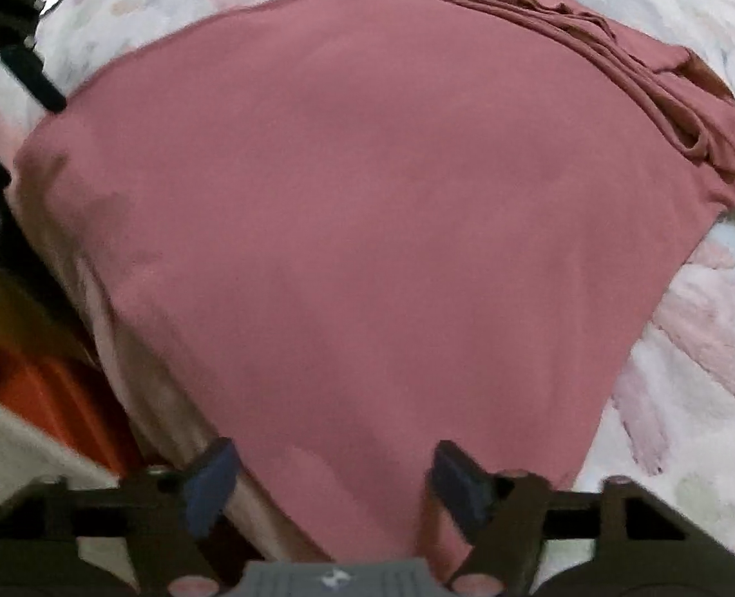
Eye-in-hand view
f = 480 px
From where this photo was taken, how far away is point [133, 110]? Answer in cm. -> 25.7 centimetres
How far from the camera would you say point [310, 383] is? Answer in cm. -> 17.8 centimetres
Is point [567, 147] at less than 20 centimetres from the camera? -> no
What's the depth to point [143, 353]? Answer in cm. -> 19.7 centimetres
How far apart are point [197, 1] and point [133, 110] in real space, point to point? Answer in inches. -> 5.4 inches
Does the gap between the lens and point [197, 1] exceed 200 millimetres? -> yes
